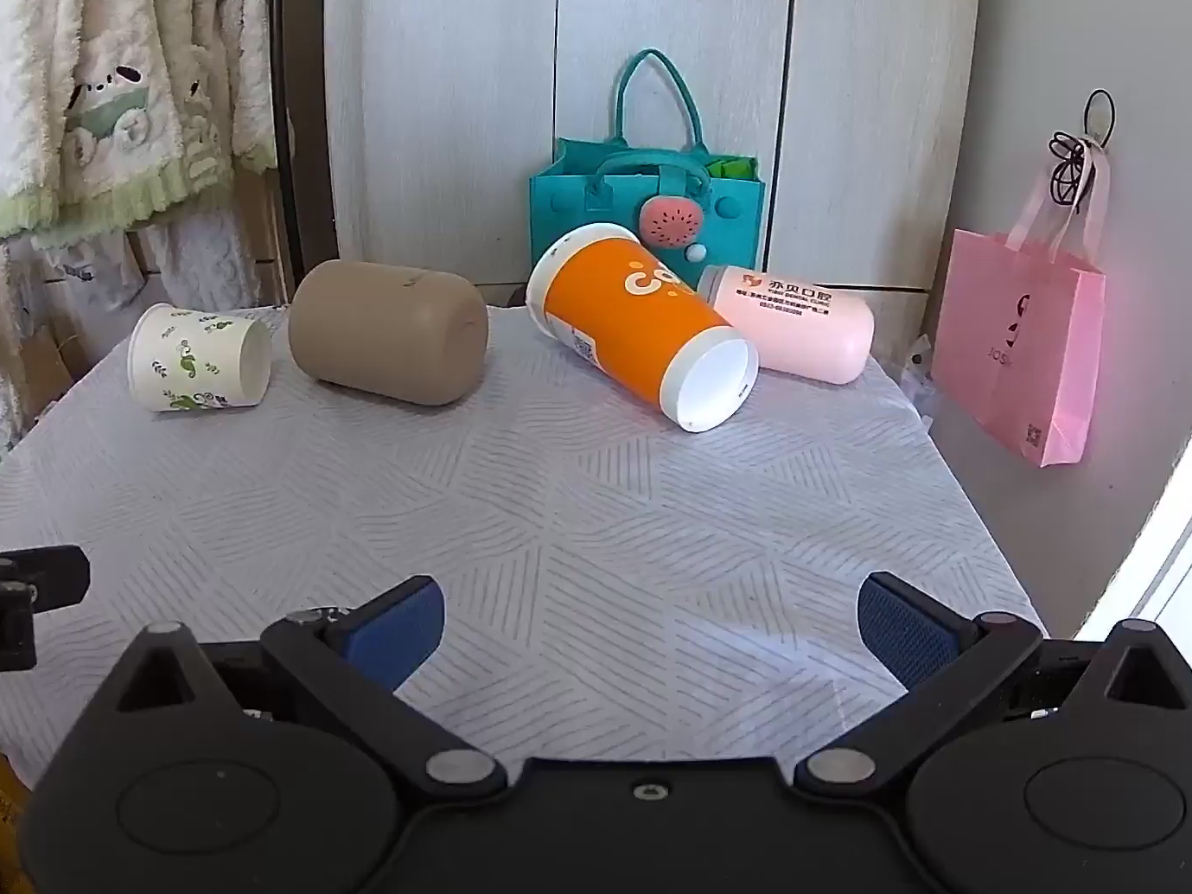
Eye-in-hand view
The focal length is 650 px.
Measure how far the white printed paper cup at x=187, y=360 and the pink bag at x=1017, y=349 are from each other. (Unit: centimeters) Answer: 90.6 cm
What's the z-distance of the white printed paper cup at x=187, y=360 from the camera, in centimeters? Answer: 30.8 cm
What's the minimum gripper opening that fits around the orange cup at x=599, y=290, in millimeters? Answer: 68 mm
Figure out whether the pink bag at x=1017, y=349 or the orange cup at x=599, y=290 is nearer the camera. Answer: The orange cup
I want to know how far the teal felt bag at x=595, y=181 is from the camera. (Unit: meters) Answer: 0.747 m
